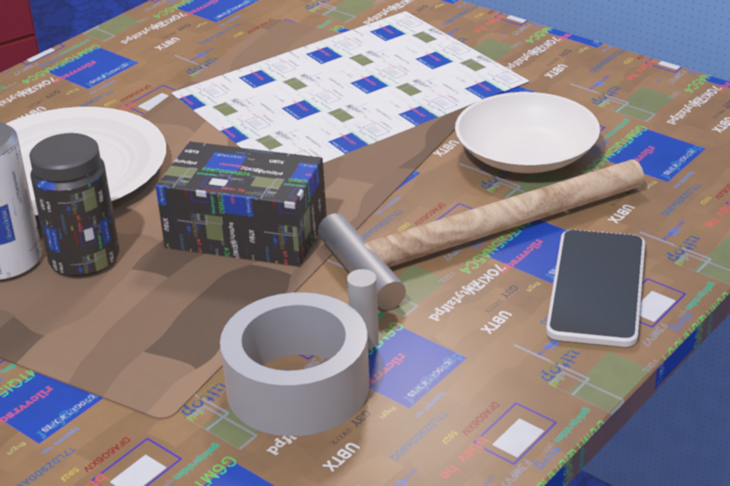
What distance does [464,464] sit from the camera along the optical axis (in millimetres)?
952

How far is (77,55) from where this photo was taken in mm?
1487

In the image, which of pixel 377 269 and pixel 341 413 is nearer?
pixel 341 413

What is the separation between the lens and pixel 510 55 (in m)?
1.447

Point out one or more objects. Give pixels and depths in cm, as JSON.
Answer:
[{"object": "jar", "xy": [74, 203], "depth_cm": 110.2}]

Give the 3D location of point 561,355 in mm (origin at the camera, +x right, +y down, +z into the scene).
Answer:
(149, 85, 1044)

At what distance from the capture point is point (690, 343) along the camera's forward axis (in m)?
1.069

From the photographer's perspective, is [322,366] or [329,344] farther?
[329,344]

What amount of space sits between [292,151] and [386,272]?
0.825ft

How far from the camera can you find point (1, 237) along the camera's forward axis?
112.1 cm

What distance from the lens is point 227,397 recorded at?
1011 mm

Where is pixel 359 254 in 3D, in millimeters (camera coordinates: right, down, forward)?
(-5, 10, 1115)

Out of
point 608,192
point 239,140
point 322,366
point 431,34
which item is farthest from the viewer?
point 431,34

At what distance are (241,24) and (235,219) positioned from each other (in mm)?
454

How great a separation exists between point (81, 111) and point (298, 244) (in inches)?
13.22

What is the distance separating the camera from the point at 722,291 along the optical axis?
43.33 inches

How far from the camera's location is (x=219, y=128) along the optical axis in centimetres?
134.1

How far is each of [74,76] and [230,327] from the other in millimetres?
538
